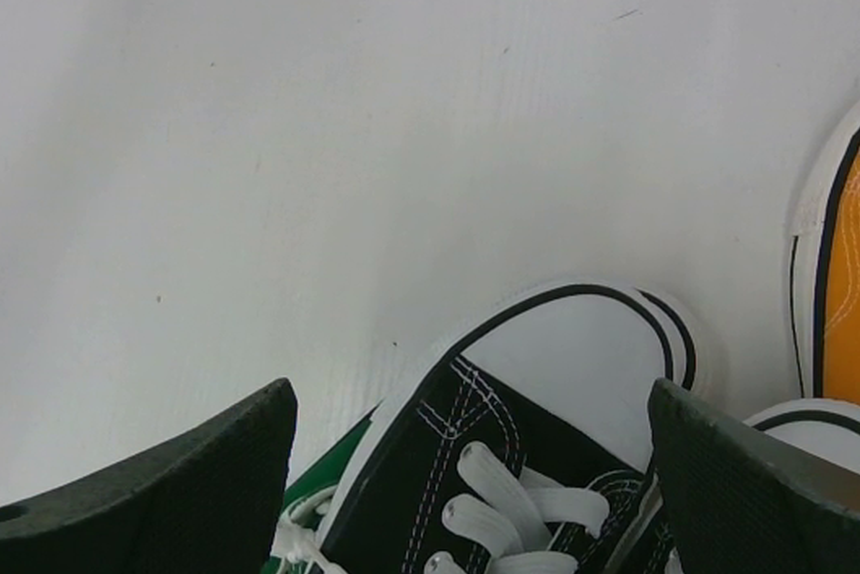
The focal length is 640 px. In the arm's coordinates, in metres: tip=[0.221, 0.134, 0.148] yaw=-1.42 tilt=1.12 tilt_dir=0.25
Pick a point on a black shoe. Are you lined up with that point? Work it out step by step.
Black shoe: at (496, 483)
Where the gripper would land if lowered straight down: (501, 410)
Gap right in the picture ≈ 0.000 m
Gap up in the picture ≈ -0.021 m
Picture right, in the arm's axes = (cos(yaw), sin(yaw)) = (cos(-1.42), sin(-1.42)) = (0.150, -0.989)
Picture up, in the arm's axes = (-sin(yaw), cos(yaw)) = (0.989, 0.150)
Move = gap right × picture right + gap up × picture up = 0.000 × (0.150, -0.989) + (-0.021) × (0.989, 0.150) = (-0.021, -0.003) m
New position = tip + move = (0.221, 0.134) + (-0.021, -0.003) = (0.200, 0.131) m
Distance to move = √((-0.021)² + (-0.003)²) = 0.021 m
Lined up (within 0.02 m)? 0.021 ≥ 0.02, so no
